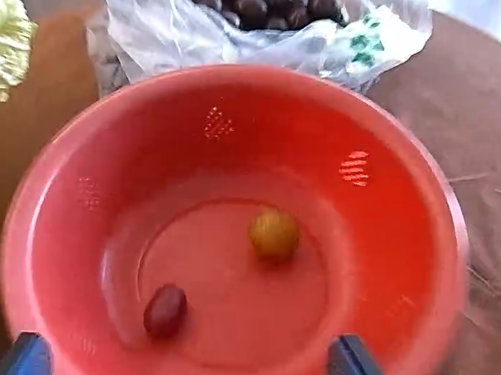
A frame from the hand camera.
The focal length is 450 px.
1. After a 90-degree counterclockwise rotation of the image, is the yellow fruit at [274, 233] positioned above or below the small dark red fruit at [166, 311]?
Above
2. If you moved each item into the custom-cut foam slot meant for the other, which would refuse to go in, the yellow fruit at [274, 233] or the red bowl at [86, 196]?
The red bowl
3. If the photo is flipped horizontally, on which side of the yellow fruit at [274, 233] would the small dark red fruit at [166, 311] appear: left or right?
Right
4. Compared with the yellow fruit at [274, 233], is the red bowl at [86, 196] the object that calls for a narrower grip from the robot hand?
No
